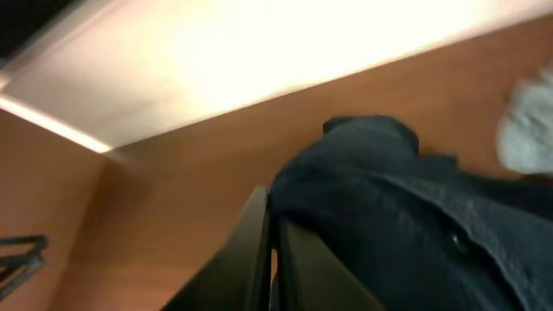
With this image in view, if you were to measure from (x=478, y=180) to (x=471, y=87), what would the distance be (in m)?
0.188

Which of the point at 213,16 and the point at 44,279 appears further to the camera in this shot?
the point at 44,279

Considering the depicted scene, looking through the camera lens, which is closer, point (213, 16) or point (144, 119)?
point (213, 16)

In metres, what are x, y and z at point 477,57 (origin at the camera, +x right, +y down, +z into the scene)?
(0.383, -0.182, 0.522)

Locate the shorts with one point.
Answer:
[389, 199]

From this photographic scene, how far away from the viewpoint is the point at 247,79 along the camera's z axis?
0.696 metres

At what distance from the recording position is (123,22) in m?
0.577

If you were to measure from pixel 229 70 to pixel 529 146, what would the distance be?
584 millimetres

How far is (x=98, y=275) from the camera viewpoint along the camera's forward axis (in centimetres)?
78.9

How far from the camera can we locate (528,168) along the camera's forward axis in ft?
1.319

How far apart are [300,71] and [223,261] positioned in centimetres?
64.3

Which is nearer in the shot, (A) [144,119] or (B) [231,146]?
(B) [231,146]

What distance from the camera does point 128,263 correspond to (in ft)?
2.450

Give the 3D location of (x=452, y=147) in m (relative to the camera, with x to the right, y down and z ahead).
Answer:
(0.303, -0.012, 0.473)

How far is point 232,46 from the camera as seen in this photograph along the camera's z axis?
60.9 centimetres

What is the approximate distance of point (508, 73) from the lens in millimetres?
481

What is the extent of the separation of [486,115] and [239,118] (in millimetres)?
557

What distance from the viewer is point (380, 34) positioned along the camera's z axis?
1.832 feet
